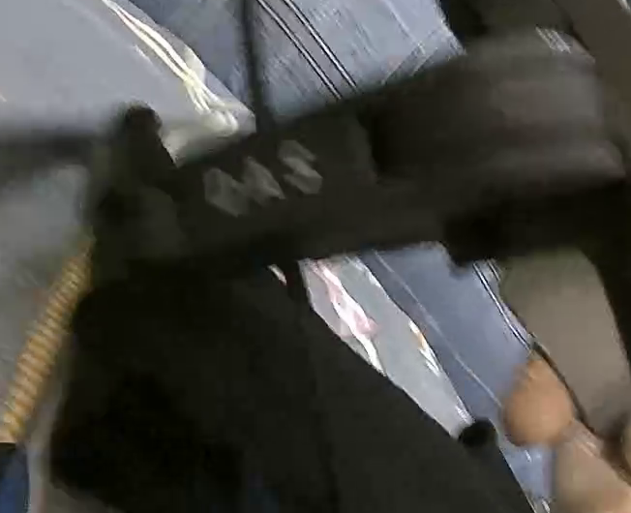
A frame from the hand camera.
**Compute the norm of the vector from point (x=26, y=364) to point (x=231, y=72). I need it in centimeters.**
36.0

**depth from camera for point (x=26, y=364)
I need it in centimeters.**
14.7

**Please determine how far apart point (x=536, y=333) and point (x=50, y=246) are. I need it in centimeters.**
14.8

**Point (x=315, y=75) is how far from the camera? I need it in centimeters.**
48.2

